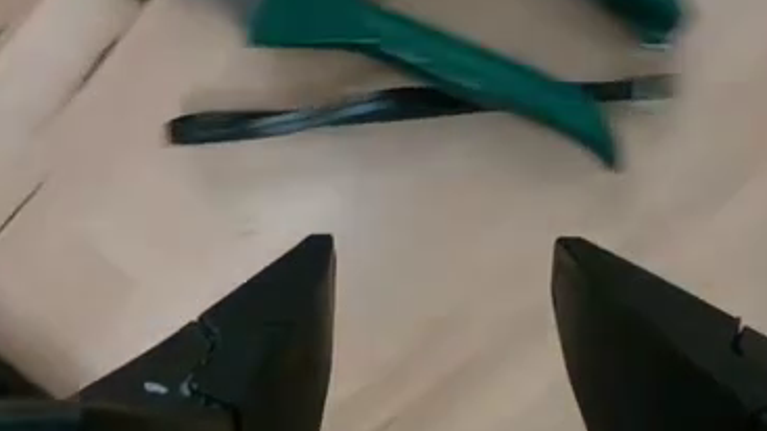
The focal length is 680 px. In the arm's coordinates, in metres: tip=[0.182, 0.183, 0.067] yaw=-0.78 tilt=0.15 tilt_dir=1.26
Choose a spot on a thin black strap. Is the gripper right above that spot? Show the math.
Thin black strap: at (402, 111)
Going straight down, the gripper lands at: (442, 179)
Gap right in the picture: about -0.010 m
Gap up in the picture: about 0.018 m
Picture right, in the arm's axes = (cos(yaw), sin(yaw)) = (cos(-0.78), sin(-0.78)) = (0.711, -0.703)
Picture up, in the arm's axes = (-sin(yaw), cos(yaw)) = (0.703, 0.711)
Move = gap right * picture right + gap up * picture up = -0.010 * (0.711, -0.703) + 0.018 * (0.703, 0.711) = (0.006, 0.020) m
Goal = tip + move = (0.182, 0.183) + (0.006, 0.020) = (0.188, 0.203) m
Length of the move = sqrt(0.006^2 + 0.020^2) = 0.021 m
Lined up (within 0.02 m)? 0.021 >= 0.02, so no
